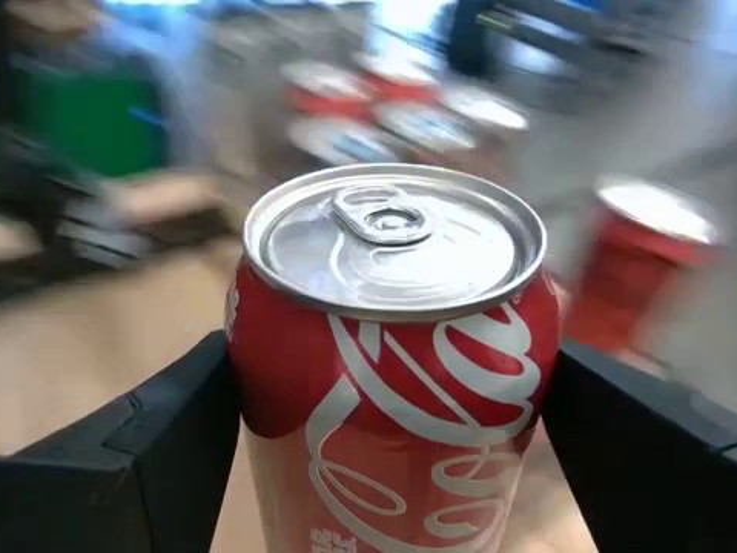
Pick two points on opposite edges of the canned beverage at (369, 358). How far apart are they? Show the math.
Physical span ≈ 5.7 cm
Edge pixels: (234, 358), (553, 358)
Span in pixels = 553 − 234 = 319 px
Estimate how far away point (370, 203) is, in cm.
9.9
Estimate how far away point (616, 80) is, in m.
3.232
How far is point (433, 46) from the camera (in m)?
3.201
